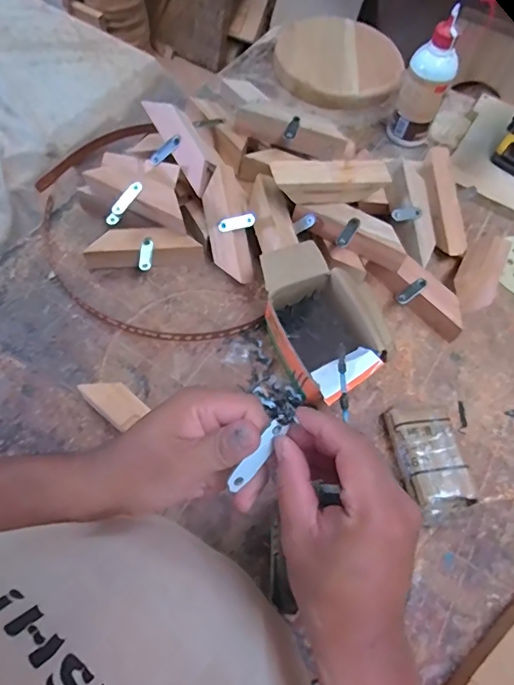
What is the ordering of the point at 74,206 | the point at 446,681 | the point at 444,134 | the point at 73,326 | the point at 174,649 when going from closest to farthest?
1. the point at 174,649
2. the point at 446,681
3. the point at 73,326
4. the point at 74,206
5. the point at 444,134

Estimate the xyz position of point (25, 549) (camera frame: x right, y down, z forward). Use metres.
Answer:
(-0.118, 0.105, 0.249)

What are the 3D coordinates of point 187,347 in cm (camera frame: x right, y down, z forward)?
(-9.2, 0.6, 64.6)

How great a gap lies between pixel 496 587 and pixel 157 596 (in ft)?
1.397

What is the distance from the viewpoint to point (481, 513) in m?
0.569

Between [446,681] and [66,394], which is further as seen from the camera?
[66,394]

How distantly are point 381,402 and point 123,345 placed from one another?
0.344 m

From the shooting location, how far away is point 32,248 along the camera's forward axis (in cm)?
69.7

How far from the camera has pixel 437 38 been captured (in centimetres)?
71.4

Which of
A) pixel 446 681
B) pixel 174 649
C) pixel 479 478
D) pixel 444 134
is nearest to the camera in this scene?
pixel 174 649

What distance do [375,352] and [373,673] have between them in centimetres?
37.6

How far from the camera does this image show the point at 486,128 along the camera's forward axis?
2.785 feet

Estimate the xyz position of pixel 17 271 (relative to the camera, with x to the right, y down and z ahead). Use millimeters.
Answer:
(-332, -99, 677)

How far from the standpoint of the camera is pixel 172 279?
69.7cm

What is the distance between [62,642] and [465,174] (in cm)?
83.8

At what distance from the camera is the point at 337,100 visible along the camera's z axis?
85.7 cm

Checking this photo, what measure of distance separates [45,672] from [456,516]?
1.565 feet

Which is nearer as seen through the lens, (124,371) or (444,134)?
(124,371)

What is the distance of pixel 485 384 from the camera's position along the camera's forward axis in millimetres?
646

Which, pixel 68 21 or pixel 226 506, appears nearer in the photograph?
pixel 226 506

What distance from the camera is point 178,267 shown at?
705 mm

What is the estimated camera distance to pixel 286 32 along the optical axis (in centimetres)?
94.0

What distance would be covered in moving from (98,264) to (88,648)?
542 millimetres
